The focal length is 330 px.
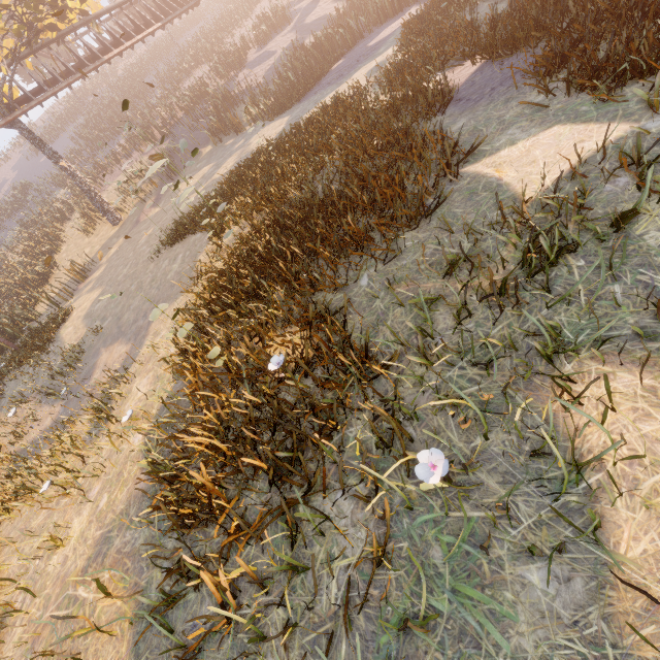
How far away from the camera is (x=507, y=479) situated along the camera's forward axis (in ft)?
6.75

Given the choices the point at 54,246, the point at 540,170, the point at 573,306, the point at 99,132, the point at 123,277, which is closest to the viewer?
the point at 573,306

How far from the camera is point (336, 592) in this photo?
7.16ft

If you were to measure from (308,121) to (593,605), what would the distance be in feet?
40.8

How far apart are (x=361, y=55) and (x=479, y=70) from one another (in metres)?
9.52

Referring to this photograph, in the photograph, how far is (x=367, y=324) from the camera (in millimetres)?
3613

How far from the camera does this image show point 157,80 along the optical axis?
3731 centimetres

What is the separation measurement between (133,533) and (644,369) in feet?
15.6

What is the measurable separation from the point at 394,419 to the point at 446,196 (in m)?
2.98

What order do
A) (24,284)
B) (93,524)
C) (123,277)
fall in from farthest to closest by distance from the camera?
(24,284) > (123,277) > (93,524)

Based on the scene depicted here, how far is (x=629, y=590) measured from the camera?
1541 mm

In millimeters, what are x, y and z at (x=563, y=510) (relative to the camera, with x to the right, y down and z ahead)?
(1296, 1004, 1831)

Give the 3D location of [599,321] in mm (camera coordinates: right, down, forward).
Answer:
(1907, -62, 2334)

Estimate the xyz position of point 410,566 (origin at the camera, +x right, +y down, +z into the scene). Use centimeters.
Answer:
(50, 147, 205)

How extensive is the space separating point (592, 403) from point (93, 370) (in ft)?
35.7

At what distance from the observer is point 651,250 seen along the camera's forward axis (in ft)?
8.02

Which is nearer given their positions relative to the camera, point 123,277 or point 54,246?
point 123,277

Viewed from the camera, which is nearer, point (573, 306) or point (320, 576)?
point (320, 576)

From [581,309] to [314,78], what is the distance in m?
17.2

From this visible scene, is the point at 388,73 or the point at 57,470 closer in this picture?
the point at 57,470

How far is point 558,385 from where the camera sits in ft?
6.81

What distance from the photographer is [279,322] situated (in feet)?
15.1

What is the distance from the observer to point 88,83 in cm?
5928
